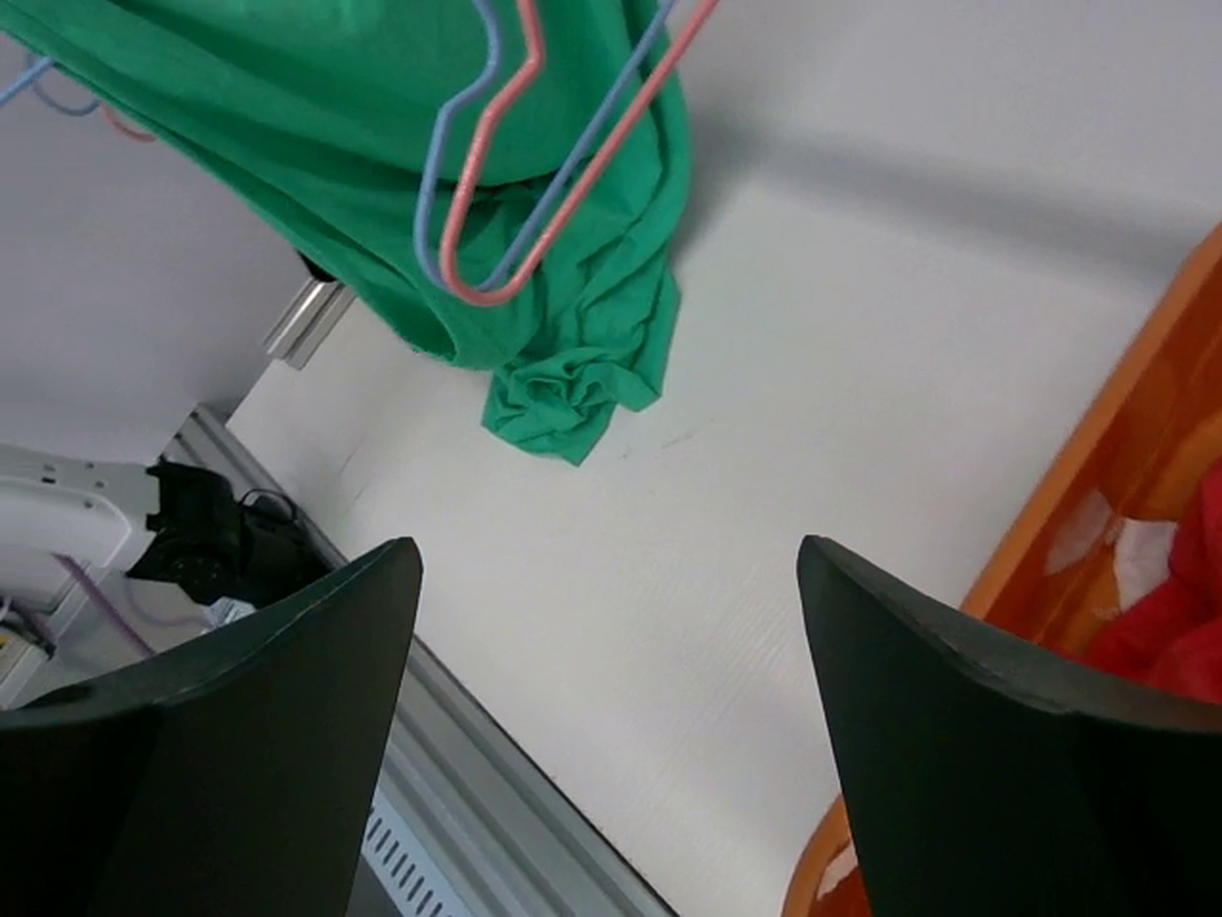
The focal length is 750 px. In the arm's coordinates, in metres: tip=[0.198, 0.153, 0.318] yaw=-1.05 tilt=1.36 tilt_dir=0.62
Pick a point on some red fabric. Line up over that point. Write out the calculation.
Red fabric: at (1173, 660)
Spot straight below the gripper: (870, 728)
Error right in the picture ≈ 0.121 m
Error up in the picture ≈ 0.001 m
Picture right, in the arm's axes = (cos(yaw), sin(yaw)) = (cos(-1.05), sin(-1.05)) = (0.498, -0.867)
Picture up, in the arm's axes = (-sin(yaw), cos(yaw)) = (0.867, 0.498)
Move = error right × picture right + error up × picture up = 0.121 × (0.498, -0.867) + 0.001 × (0.867, 0.498) = (0.061, -0.104) m
Goal = tip + move = (0.198, 0.153) + (0.061, -0.104) = (0.259, 0.049) m
Length of the move = √(0.061² + (-0.104)²) = 0.121 m
Lined up already (within 0.02 m)? 0.121 ≥ 0.02, so no
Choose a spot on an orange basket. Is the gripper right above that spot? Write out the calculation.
Orange basket: at (1135, 459)
Spot straight below the gripper: (870, 728)
Error right in the picture ≈ 0.136 m
Error up in the picture ≈ 0.086 m
Picture right, in the arm's axes = (cos(yaw), sin(yaw)) = (cos(-1.05), sin(-1.05)) = (0.498, -0.867)
Picture up, in the arm's axes = (-sin(yaw), cos(yaw)) = (0.867, 0.498)
Move = error right × picture right + error up × picture up = 0.136 × (0.498, -0.867) + 0.086 × (0.867, 0.498) = (0.142, -0.075) m
Goal = tip + move = (0.198, 0.153) + (0.142, -0.075) = (0.340, 0.078) m
Length of the move = √(0.142² + (-0.075)²) = 0.161 m
Lined up (within 0.02 m)? 0.161 ≥ 0.02, so no
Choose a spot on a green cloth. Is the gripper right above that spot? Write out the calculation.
Green cloth: at (302, 100)
Spot straight below the gripper: (870, 728)
Error right in the picture ≈ -0.191 m
Error up in the picture ≈ 0.285 m
Picture right, in the arm's axes = (cos(yaw), sin(yaw)) = (cos(-1.05), sin(-1.05)) = (0.498, -0.867)
Picture up, in the arm's axes = (-sin(yaw), cos(yaw)) = (0.867, 0.498)
Move = error right × picture right + error up × picture up = -0.191 × (0.498, -0.867) + 0.285 × (0.867, 0.498) = (0.152, 0.308) m
Goal = tip + move = (0.198, 0.153) + (0.152, 0.308) = (0.350, 0.461) m
Length of the move = √(0.152² + 0.308²) = 0.343 m
Lined up (within 0.02 m)? 0.343 ≥ 0.02, so no
